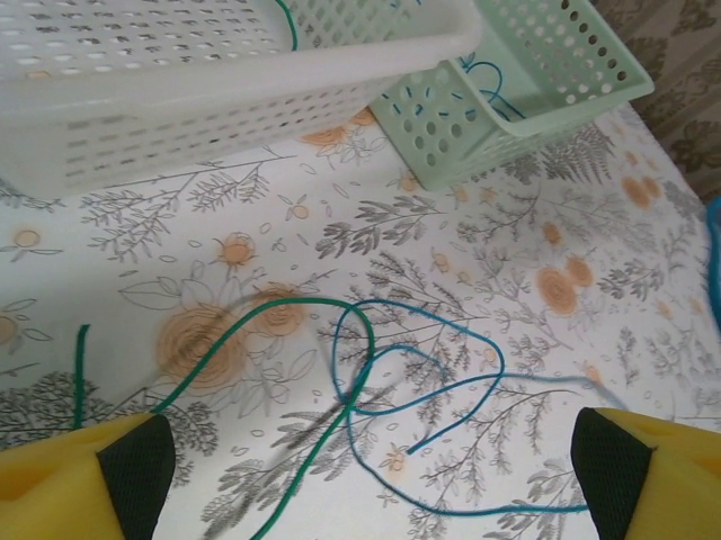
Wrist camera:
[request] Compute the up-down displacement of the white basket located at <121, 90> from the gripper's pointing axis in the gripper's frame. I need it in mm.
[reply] up 64
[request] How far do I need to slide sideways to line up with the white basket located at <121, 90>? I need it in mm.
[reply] left 69
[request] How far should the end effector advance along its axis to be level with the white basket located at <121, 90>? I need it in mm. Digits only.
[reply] 60
